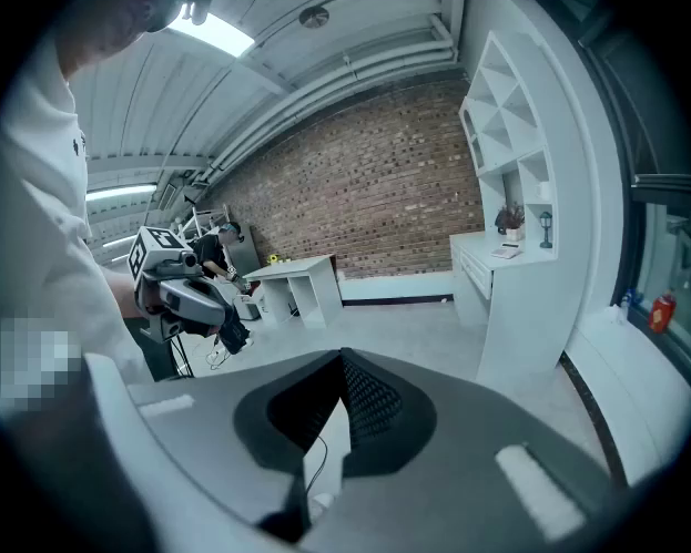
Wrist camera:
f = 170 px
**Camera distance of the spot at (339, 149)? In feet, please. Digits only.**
5.5

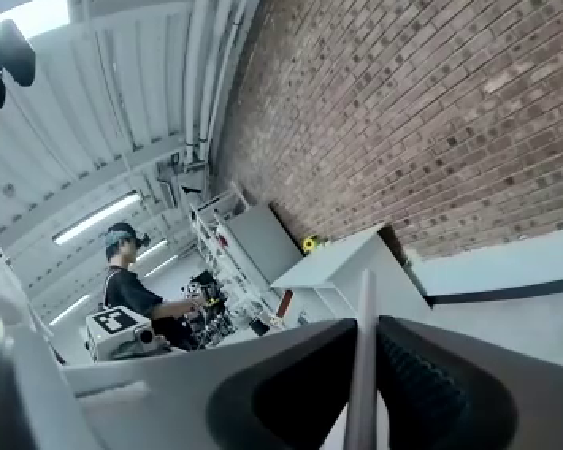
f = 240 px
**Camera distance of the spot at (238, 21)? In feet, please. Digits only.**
4.9

